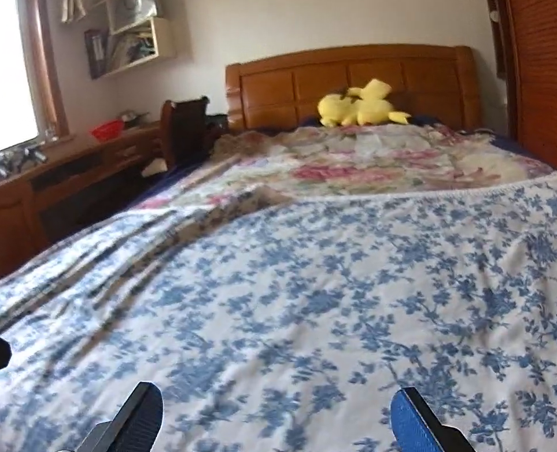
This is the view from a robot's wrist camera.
In the real scene, the spot at pixel (38, 118) and the spot at pixel (125, 19) are separated by 0.83 metres, point to point.
The camera depth at the spot at pixel (38, 118) is 1.73 metres.
The camera depth at the spot at pixel (125, 19) is 1.89 metres.
The segment joining the spot at pixel (135, 60) and the spot at pixel (144, 42) has a length of 0.13 metres.
Measured from the camera, the spot at pixel (144, 42) is 1.95 metres away.
The spot at pixel (487, 382) and the spot at pixel (156, 50) sit about 2.28 metres from each other.
In this photo, of the spot at pixel (135, 60) and the spot at pixel (487, 382), the more distant one is the spot at pixel (135, 60).
